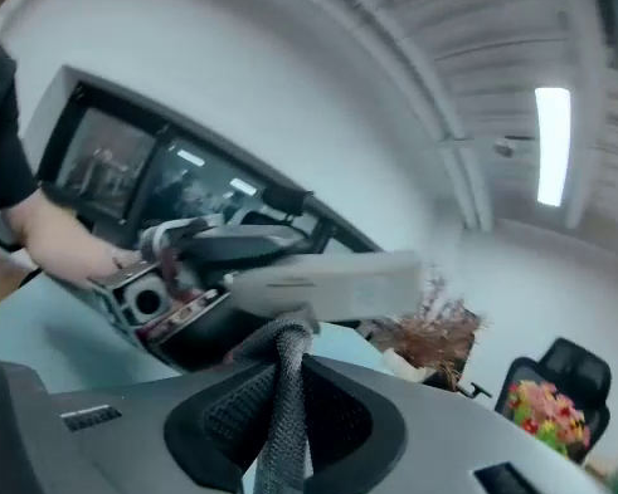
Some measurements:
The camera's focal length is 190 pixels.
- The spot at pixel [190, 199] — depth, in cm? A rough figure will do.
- I'd say 151 cm.
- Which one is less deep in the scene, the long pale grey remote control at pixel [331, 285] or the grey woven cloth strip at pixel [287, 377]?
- The grey woven cloth strip is closer.
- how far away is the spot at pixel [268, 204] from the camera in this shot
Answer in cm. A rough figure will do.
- I'd say 120 cm.
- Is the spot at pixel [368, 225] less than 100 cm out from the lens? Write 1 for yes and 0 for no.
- 0
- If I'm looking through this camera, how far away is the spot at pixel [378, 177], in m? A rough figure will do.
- The camera is 2.10 m from the spot at pixel [378, 177].
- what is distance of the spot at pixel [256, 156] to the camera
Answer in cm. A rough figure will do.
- Close to 143 cm.
